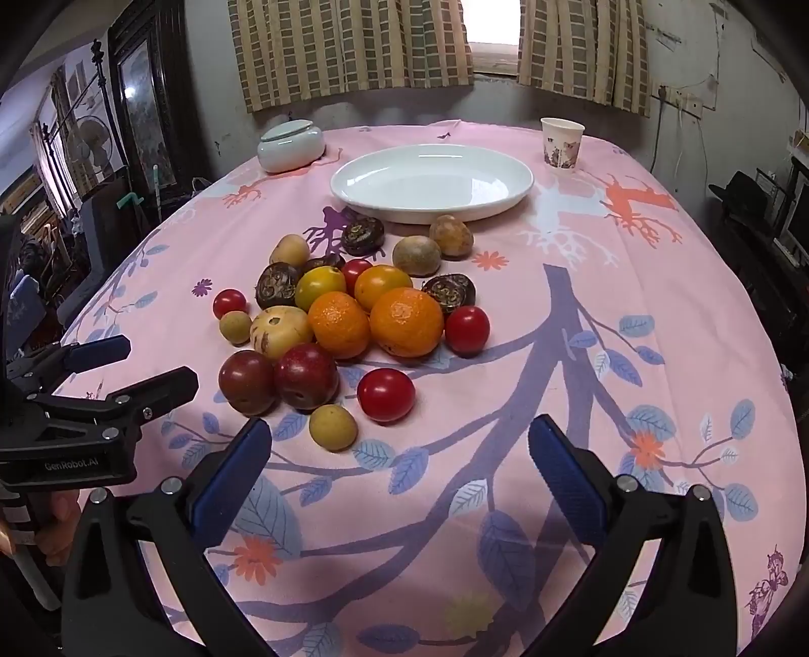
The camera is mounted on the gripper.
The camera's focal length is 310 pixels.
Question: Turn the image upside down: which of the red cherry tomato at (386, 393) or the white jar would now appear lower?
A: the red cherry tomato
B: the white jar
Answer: B

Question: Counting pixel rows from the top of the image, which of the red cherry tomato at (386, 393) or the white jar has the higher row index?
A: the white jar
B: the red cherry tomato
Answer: B

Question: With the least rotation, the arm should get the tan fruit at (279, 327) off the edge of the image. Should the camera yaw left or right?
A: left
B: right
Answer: B

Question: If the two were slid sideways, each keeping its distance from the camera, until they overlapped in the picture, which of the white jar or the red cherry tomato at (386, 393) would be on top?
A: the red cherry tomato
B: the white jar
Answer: A

